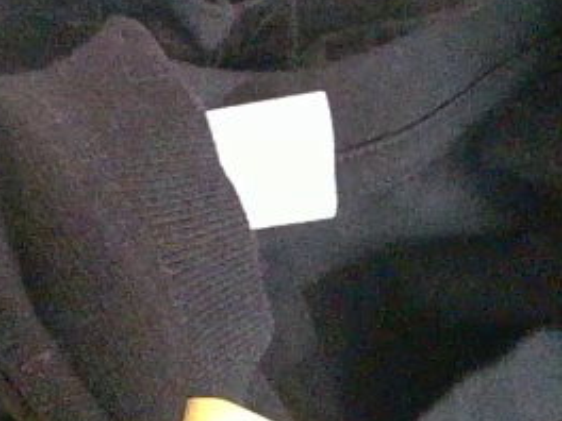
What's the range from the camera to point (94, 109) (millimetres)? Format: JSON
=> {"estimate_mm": 98}
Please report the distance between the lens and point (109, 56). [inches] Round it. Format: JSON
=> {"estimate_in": 4}
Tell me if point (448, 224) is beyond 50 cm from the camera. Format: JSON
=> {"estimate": false}
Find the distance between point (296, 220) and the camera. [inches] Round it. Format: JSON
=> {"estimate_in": 7}
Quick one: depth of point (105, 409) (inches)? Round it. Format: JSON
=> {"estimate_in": 3}
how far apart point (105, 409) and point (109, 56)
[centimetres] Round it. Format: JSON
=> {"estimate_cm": 5}
